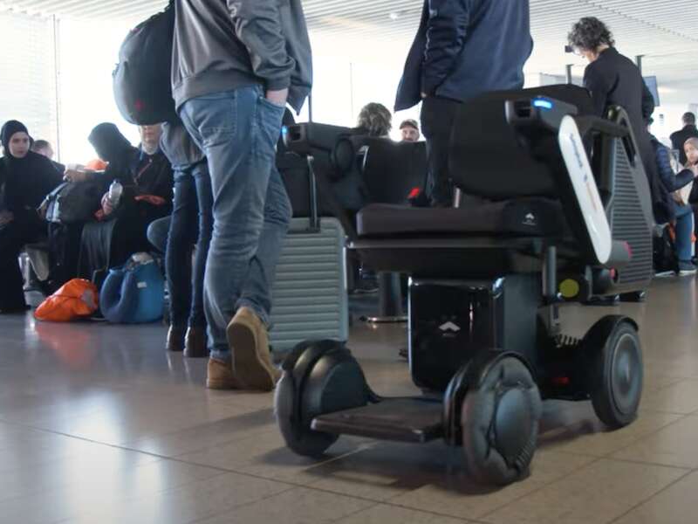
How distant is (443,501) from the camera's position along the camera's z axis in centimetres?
169

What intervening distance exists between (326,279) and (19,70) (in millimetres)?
10244

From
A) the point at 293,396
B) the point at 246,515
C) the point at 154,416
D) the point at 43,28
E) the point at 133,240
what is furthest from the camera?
the point at 43,28

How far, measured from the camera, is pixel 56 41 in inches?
518

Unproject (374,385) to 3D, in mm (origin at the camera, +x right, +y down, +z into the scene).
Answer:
(76, 362, 2878)

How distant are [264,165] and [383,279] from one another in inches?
84.6

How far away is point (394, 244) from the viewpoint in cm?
213

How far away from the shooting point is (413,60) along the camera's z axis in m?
3.28

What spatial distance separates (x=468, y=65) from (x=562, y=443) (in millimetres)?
1485

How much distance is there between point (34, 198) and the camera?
6361 mm

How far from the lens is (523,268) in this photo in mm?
2109

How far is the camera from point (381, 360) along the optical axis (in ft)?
11.3

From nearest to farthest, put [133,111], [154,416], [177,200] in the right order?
[154,416], [133,111], [177,200]

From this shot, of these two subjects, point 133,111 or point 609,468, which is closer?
point 609,468

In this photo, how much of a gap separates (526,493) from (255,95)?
4.95ft

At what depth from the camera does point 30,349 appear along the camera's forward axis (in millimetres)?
4086

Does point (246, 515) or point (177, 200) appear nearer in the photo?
point (246, 515)

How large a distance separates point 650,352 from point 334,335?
115cm

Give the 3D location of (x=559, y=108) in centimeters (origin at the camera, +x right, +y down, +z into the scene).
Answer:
(42, -31, 195)

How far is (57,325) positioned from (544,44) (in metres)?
12.5

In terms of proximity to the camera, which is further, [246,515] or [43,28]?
[43,28]

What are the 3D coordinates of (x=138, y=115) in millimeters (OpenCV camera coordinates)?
(-680, -472, 3193)

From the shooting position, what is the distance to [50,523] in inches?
64.8
